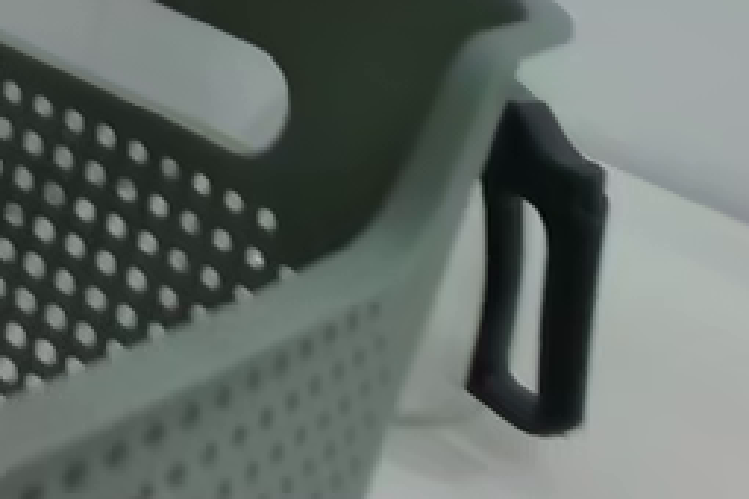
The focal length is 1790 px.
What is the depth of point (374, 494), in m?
0.56
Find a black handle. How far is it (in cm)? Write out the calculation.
Position in the image: (536, 168)
Opposite edges: (528, 432), (551, 110)
Size in the image = √((551 − 528)² + (432 − 110)²) = 323 px
Real size ≈ 10.6 cm
Distance = focal length × real size / size in the image = 1790 × 10.6 / 323 = 58.7 cm
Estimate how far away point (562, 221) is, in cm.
56.8
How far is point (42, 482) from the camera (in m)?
0.24
